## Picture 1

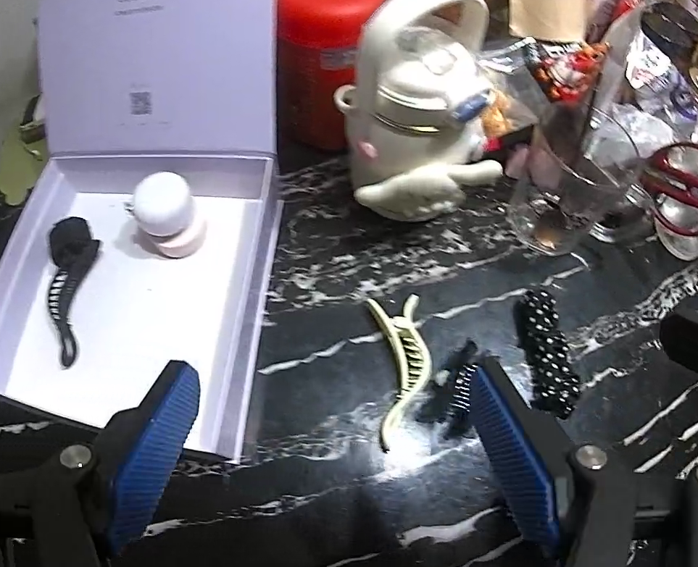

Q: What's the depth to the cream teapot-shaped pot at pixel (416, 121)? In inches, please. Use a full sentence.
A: The distance between the lens and the cream teapot-shaped pot at pixel (416, 121) is 10.3 inches.
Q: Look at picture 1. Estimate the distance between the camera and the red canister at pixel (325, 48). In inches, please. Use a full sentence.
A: The camera sees the red canister at pixel (325, 48) at a depth of 12.0 inches.
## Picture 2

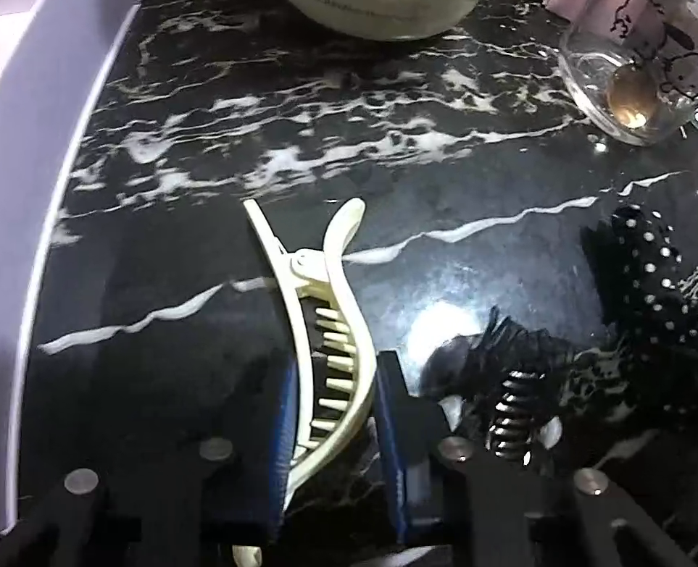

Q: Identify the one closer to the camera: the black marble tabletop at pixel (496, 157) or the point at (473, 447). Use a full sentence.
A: Between the black marble tabletop at pixel (496, 157) and the point at (473, 447), the one more in the foreground is the point at (473, 447).
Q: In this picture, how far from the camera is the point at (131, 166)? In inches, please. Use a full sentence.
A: The picture puts the point at (131, 166) at a depth of 5.6 inches.
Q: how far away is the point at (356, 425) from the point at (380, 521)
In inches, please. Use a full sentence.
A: The straight-line distance between the point at (380, 521) and the point at (356, 425) is 1.4 inches.
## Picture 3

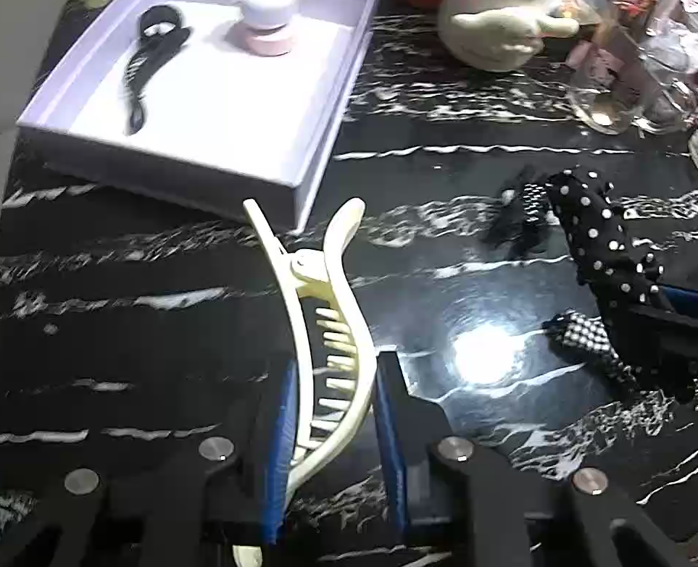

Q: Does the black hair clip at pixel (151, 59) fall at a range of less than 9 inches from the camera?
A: No.
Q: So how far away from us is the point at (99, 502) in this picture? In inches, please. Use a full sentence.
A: The distance between the lens and the point at (99, 502) is 2.4 inches.
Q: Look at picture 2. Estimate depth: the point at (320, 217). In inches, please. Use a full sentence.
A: The camera's distance to the point at (320, 217) comes out to 5.8 inches.
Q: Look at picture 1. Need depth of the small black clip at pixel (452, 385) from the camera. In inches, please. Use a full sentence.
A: The depth of the small black clip at pixel (452, 385) is 11.6 inches.
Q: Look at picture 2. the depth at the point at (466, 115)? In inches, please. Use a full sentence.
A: Relative to the camera, the point at (466, 115) sits at a depth of 6.6 inches.
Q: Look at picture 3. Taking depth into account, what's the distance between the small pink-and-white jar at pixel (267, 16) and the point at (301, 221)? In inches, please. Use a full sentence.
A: Taking depth into account, the small pink-and-white jar at pixel (267, 16) and the point at (301, 221) are 6.9 inches apart.
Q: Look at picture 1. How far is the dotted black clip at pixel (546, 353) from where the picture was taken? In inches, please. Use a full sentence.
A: Measured from the camera, the dotted black clip at pixel (546, 353) is 12.0 inches away.
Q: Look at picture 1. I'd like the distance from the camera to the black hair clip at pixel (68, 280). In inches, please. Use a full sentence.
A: Seen from the camera, the black hair clip at pixel (68, 280) lies at a depth of 12.9 inches.
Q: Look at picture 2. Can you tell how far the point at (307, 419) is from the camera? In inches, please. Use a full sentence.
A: The range from the camera to the point at (307, 419) is 5.0 inches.
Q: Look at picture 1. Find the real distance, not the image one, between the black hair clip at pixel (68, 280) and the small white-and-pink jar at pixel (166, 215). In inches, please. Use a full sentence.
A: The vector from the black hair clip at pixel (68, 280) to the small white-and-pink jar at pixel (166, 215) has a length of 4.5 inches.
